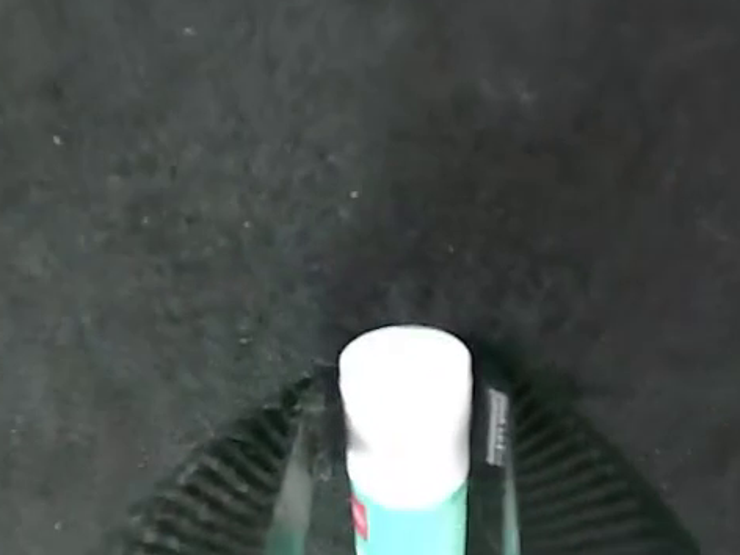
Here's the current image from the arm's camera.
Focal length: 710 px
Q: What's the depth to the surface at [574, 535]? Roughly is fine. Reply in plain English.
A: The distance from the camera to the surface at [574, 535] is 0.09 m.
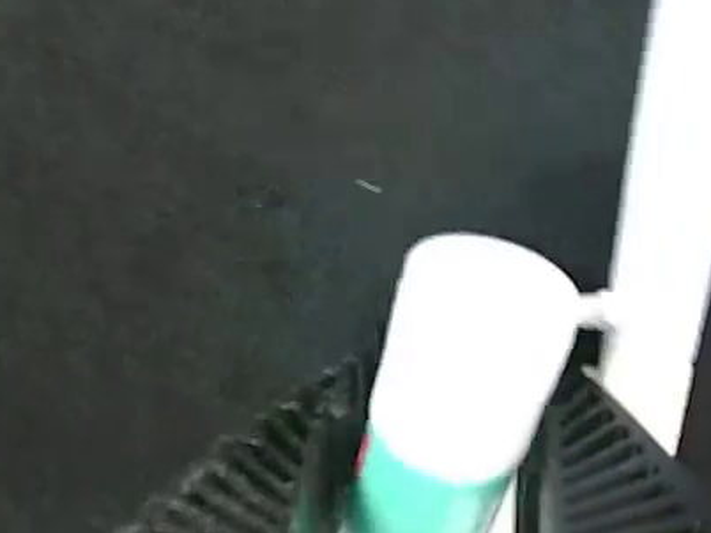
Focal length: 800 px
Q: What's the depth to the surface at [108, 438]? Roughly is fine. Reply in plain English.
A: The distance from the camera to the surface at [108, 438] is 0.13 m.
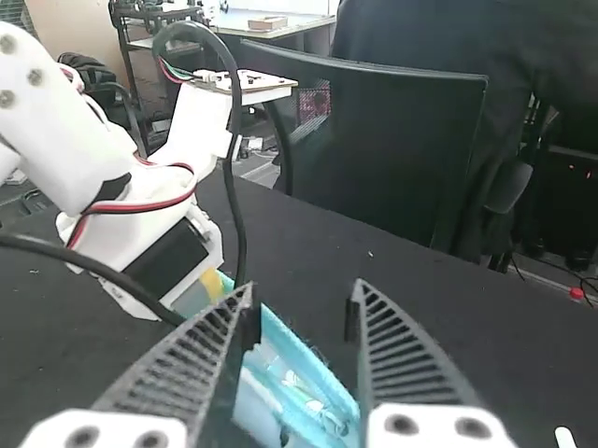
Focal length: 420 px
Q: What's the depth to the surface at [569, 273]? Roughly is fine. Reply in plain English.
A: The distance from the camera to the surface at [569, 273] is 1.26 m.
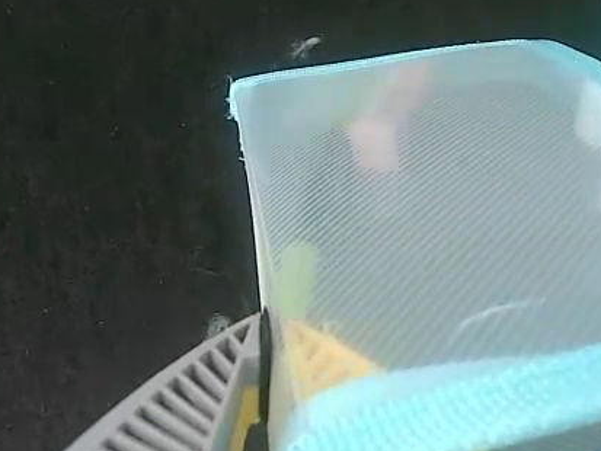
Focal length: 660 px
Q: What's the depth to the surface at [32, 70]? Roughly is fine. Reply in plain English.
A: The distance from the camera to the surface at [32, 70] is 0.27 m.
